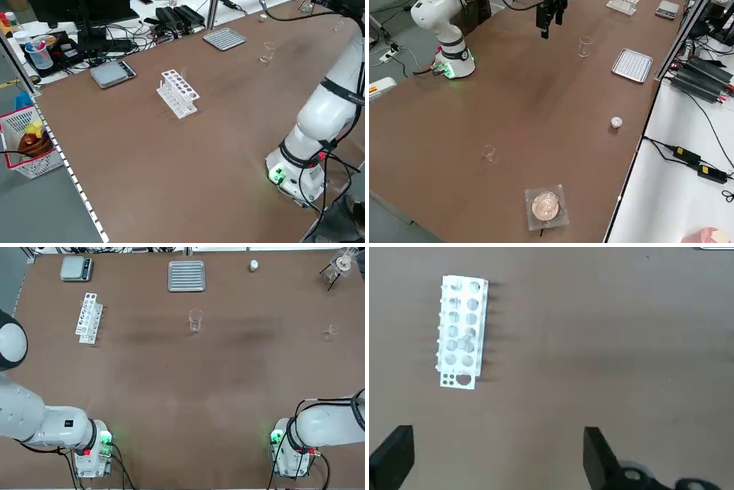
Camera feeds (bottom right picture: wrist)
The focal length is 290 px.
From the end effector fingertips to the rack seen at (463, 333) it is 425 mm.
